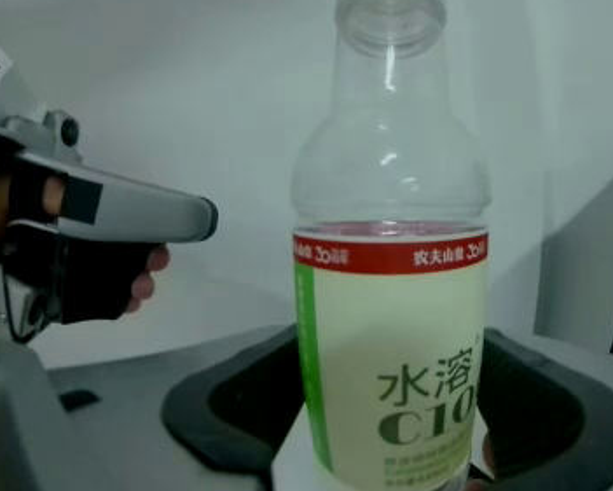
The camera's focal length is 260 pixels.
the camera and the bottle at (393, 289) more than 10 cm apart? No.
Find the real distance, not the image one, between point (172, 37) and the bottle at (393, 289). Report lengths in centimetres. ~39.5 cm.
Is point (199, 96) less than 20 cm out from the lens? No.
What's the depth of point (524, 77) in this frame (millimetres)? ~289 mm.
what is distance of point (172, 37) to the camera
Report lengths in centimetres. ~27.6 cm.
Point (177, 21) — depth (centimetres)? ~27.1 cm.
